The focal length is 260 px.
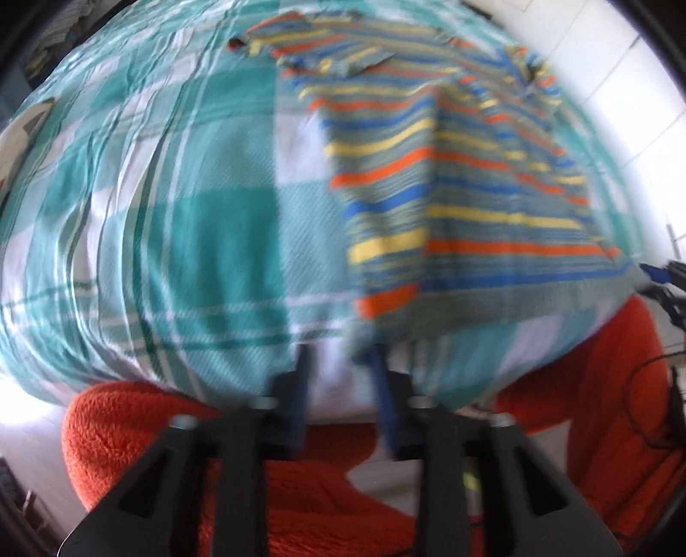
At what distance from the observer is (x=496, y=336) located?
18.3cm

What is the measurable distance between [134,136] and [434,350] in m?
0.32

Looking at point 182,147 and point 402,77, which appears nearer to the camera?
point 182,147

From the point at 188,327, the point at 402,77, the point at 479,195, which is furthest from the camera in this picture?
the point at 402,77

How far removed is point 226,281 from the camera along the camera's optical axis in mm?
150

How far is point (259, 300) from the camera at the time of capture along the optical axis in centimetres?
15.4

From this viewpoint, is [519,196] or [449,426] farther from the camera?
[519,196]

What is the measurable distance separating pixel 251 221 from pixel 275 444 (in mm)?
132

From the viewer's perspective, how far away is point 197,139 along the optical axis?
16.9cm

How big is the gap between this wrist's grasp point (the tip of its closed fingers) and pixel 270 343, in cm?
4.9

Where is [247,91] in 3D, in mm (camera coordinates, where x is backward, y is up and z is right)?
(-192, 183, -88)

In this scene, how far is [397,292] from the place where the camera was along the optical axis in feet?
0.52

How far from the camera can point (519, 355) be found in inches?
7.67

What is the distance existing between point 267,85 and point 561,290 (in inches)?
13.55

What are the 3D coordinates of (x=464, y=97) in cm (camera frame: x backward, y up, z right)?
(-22.1, 21.4, 14.3)

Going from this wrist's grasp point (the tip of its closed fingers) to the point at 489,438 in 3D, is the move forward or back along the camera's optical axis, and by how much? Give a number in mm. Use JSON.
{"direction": "back", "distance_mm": 71}

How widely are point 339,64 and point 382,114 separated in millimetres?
104

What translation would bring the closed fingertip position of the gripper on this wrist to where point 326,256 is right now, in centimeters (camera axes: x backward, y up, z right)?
(-3.0, 5.2, -0.8)

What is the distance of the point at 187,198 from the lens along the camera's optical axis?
15.5cm

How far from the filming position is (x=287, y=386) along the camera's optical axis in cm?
9.0

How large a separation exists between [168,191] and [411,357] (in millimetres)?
211

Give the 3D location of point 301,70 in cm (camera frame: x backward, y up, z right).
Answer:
(-21.2, 22.9, -4.1)

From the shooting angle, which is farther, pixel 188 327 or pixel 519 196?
pixel 519 196

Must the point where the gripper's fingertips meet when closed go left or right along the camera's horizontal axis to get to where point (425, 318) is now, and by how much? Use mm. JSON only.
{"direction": "right", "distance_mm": 57}

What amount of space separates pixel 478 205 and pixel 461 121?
0.335ft

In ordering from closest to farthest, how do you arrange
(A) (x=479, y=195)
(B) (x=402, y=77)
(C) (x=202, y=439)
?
(C) (x=202, y=439), (A) (x=479, y=195), (B) (x=402, y=77)

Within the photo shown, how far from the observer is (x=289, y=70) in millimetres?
210
